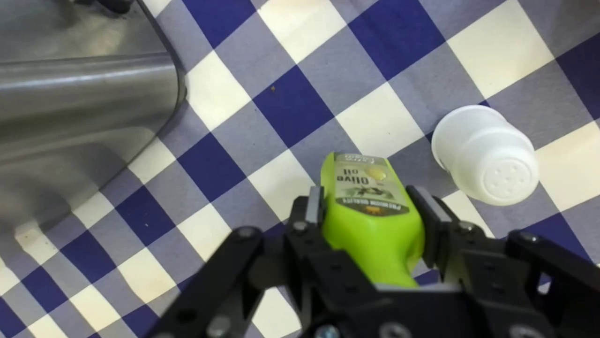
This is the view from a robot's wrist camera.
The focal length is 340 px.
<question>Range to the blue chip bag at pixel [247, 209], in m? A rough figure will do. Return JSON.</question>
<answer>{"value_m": null}</answer>
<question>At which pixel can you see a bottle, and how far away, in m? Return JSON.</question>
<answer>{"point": [372, 230], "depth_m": 0.13}</answer>
